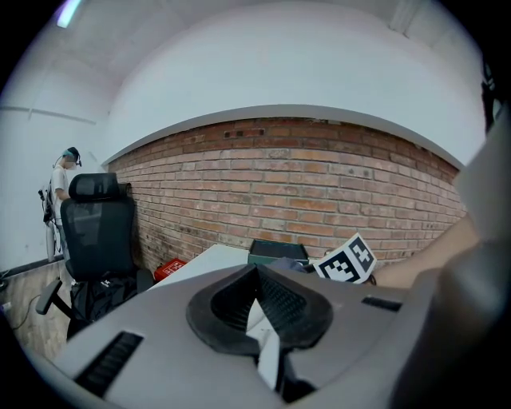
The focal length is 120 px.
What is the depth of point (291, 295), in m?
0.06
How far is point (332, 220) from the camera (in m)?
0.52
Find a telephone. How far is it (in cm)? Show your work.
Location: (276, 251)
Opposite edges: (249, 250), (307, 254)
Apparent size = √((307 - 249)² + (254 - 250)²) = 58 px
Real size ≈ 25.1 cm
Distance from the camera = focal length · real size / apparent size = 120 · 25.1 / 58 = 51.9 cm
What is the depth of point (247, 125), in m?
0.58
